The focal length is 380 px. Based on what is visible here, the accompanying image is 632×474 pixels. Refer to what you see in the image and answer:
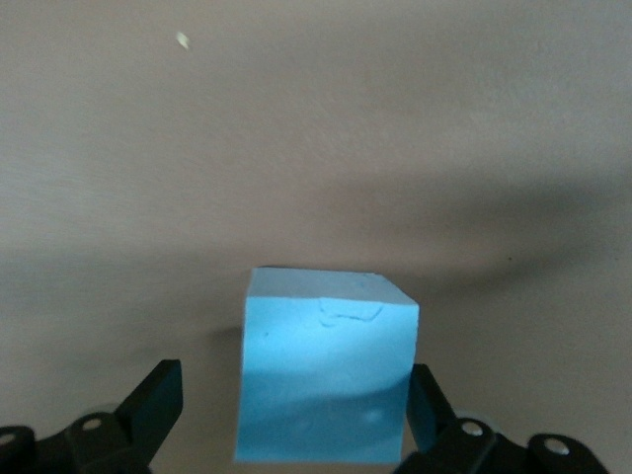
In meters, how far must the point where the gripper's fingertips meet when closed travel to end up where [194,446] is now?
0.062

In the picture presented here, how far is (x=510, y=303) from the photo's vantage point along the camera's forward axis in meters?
0.200

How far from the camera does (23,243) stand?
161mm

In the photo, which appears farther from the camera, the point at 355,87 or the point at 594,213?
the point at 594,213

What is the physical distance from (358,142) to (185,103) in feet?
0.261

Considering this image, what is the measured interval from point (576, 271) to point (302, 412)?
0.541 ft

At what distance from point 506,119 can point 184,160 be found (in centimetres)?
15.7

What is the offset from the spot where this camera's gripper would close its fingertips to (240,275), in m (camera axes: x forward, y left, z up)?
(0.015, 0.026, 0.046)

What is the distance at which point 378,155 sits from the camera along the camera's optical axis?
0.181 meters

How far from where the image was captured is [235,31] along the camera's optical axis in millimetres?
167

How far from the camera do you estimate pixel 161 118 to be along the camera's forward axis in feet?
0.548

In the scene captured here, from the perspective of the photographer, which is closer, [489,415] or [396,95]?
[396,95]

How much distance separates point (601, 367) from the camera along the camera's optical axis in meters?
0.211

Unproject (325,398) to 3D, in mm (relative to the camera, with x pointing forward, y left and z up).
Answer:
(136, -2, -56)

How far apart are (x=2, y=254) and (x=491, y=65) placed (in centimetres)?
23.8

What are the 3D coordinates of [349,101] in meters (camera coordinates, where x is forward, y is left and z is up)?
(0.177, -0.014, 0.065)

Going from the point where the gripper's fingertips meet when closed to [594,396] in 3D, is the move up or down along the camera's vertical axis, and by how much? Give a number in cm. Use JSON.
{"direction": "down", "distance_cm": 2.4}

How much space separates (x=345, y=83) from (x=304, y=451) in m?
0.154

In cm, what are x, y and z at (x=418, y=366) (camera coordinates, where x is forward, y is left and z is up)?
(14.7, -3.8, -4.8)

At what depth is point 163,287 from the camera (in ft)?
0.571

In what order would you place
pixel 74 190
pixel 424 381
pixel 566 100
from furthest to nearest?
pixel 566 100 > pixel 74 190 > pixel 424 381

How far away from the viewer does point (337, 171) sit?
0.179 metres

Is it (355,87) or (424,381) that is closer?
(424,381)

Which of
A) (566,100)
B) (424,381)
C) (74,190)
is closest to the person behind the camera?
(424,381)

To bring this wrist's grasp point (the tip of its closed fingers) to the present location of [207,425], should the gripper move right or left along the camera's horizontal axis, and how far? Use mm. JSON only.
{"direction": "left", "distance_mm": 43}

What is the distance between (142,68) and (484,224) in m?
0.175

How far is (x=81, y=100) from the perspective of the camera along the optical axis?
0.160 m
